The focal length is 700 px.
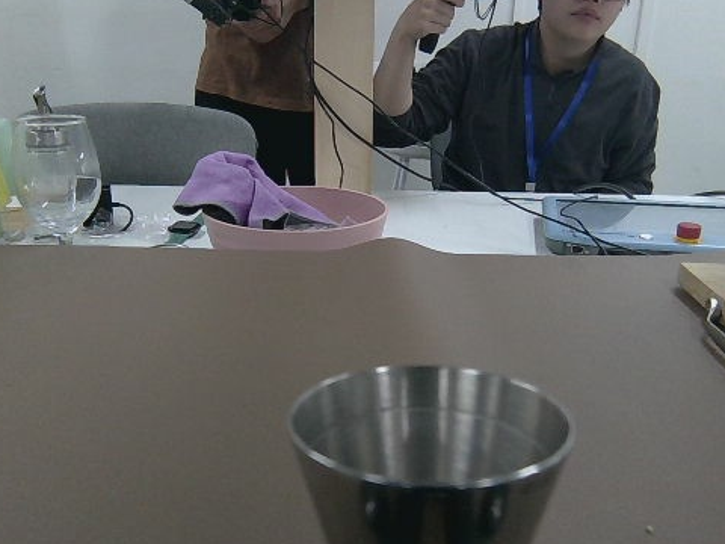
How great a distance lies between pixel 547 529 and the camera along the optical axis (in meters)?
0.27

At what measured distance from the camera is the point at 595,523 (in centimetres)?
27.1

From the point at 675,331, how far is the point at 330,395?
14.93 inches

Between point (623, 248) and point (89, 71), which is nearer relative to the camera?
point (623, 248)

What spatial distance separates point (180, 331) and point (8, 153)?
0.52 metres

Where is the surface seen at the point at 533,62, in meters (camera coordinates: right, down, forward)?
(0.320, -0.391, 1.321)

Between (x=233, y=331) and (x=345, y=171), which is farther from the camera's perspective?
(x=345, y=171)

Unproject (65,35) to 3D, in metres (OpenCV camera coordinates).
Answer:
(-0.968, -0.771, 2.314)

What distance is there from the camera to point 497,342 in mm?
424

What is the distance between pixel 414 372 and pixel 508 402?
0.058 ft

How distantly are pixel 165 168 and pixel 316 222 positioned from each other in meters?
0.62

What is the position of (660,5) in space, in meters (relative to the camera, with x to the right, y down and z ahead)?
(0.973, -0.869, 2.303)

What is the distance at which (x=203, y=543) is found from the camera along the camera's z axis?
256 mm

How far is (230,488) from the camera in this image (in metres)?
0.29

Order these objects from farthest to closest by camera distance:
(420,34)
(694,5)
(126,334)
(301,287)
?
(694,5), (420,34), (301,287), (126,334)

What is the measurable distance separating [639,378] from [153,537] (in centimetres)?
26.4

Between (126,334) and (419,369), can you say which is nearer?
(419,369)

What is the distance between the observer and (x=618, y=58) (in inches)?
51.39

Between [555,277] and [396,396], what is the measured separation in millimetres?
432

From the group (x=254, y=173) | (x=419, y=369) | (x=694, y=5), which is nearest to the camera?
(x=419, y=369)

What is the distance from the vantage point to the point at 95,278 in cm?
51.3

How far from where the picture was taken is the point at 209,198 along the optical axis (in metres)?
0.71

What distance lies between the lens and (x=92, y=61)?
7.683 ft
